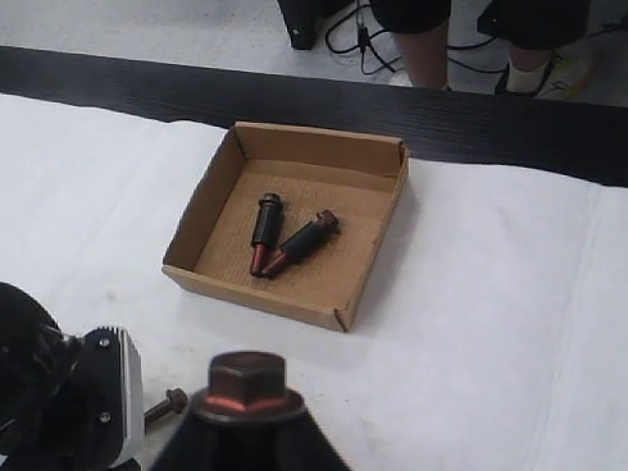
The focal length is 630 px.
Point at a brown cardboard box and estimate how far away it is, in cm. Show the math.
Location: (344, 173)
Edge pixels: (251, 307), (316, 129)
Apparent size = √((316 − 251)² + (307 − 129)²) = 189 px
True size ≈ 15.5 cm
Depth = focal length × true size / apparent size = 630 × 15.5 / 189 = 51.7 cm
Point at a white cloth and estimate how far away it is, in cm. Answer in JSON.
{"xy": [483, 397], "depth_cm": 41.2}
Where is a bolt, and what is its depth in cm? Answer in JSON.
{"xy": [176, 401], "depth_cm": 46.5}
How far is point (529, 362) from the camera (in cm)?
41.4
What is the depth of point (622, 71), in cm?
130.6
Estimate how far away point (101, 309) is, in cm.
54.8
